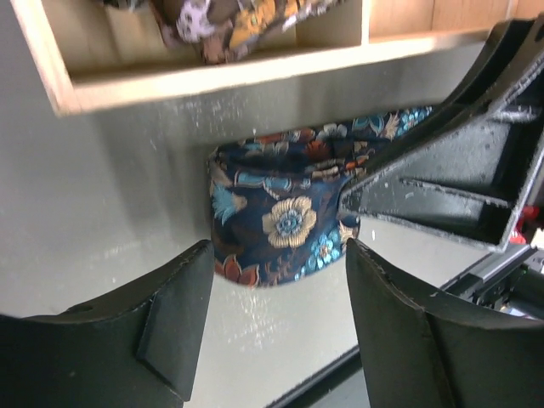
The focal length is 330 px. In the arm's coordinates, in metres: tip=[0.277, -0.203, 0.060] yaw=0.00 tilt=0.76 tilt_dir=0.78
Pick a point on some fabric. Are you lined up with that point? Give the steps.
Fabric: at (278, 229)
Spot straight below the gripper: (263, 236)
Offset right in the picture ≈ 0.008 m
Offset up in the picture ≈ 0.002 m
Picture right, in the arm's axes = (cos(yaw), sin(yaw)) = (cos(0.00), sin(0.00)) = (1.000, 0.000)
Picture up, in the arm's axes = (-sin(yaw), cos(yaw)) = (0.000, 1.000)
Move = offset right × picture right + offset up × picture up = 0.008 × (1.000, 0.000) + 0.002 × (0.000, 1.000) = (0.008, 0.002) m
Goal = tip + move = (0.277, -0.203) + (0.008, 0.002) = (0.285, -0.201) m
Length of the move = √(0.008² + 0.002²) = 0.008 m
Lined up (within 0.02 m)? 0.008 < 0.02, so yes
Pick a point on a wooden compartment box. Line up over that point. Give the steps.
Wooden compartment box: at (103, 59)
Spot straight below the gripper: (263, 236)
Offset right in the picture ≈ -0.053 m
Offset up in the picture ≈ 0.079 m
Picture right, in the arm's axes = (cos(yaw), sin(yaw)) = (cos(0.00), sin(0.00)) = (1.000, 0.000)
Picture up, in the arm's axes = (-sin(yaw), cos(yaw)) = (0.000, 1.000)
Move = offset right × picture right + offset up × picture up = -0.053 × (1.000, 0.000) + 0.079 × (0.000, 1.000) = (-0.053, 0.079) m
Goal = tip + move = (0.277, -0.203) + (-0.053, 0.079) = (0.224, -0.124) m
Length of the move = √((-0.053)² + 0.079²) = 0.095 m
Already lined up (within 0.02 m)? 0.095 ≥ 0.02, so no
